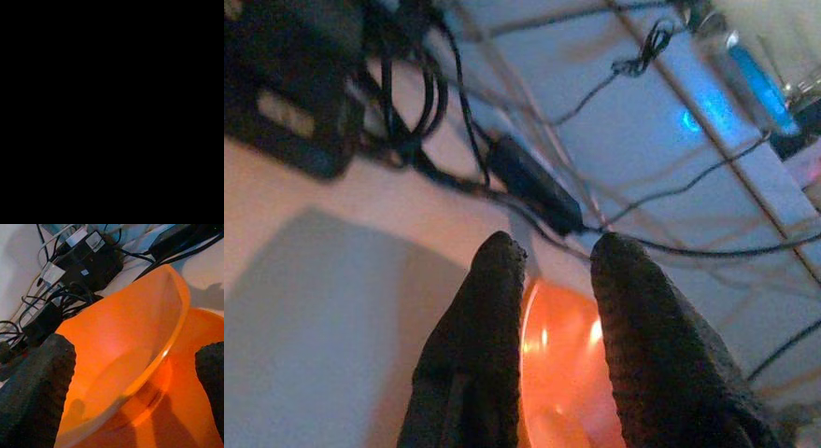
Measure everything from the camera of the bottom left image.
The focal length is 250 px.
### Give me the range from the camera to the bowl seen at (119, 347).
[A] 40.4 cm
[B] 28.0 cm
[B]

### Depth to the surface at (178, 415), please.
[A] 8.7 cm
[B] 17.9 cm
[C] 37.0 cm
[B]

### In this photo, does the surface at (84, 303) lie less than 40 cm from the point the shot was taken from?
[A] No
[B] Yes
[A]

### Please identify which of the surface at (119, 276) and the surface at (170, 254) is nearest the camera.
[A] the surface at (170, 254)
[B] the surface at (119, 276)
[A]

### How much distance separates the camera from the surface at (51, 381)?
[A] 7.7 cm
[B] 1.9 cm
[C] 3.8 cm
[A]

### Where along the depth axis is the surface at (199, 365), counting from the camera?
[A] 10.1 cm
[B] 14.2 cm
[A]

